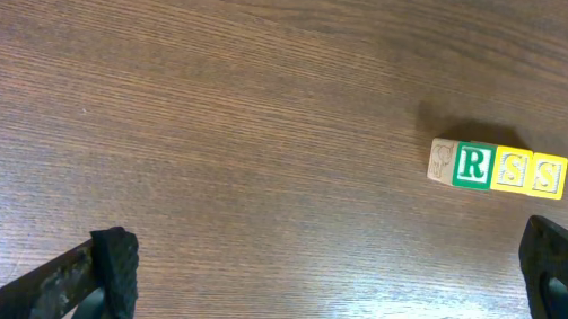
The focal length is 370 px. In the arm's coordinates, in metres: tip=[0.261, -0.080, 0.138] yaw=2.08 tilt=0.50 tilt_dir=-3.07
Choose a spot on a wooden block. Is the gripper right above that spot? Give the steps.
Wooden block: at (444, 149)
Going straight down, the gripper lands at: (265, 166)
Error right in the picture ~ 0.120 m
Error up in the picture ~ 0.011 m
Picture right, in the arm's axes = (cos(yaw), sin(yaw)) = (cos(2.08), sin(2.08)) = (-0.487, 0.873)
Picture up, in the arm's axes = (-sin(yaw), cos(yaw)) = (-0.873, -0.487)
Move = error right * picture right + error up * picture up = 0.120 * (-0.487, 0.873) + 0.011 * (-0.873, -0.487) = (-0.068, 0.099) m
Goal = tip + move = (0.261, -0.080) + (-0.068, 0.099) = (0.193, 0.019) m
Length of the move = sqrt((-0.068)**2 + 0.099**2) = 0.120 m
Lined up (within 0.02 m)? 0.120 >= 0.02, so no
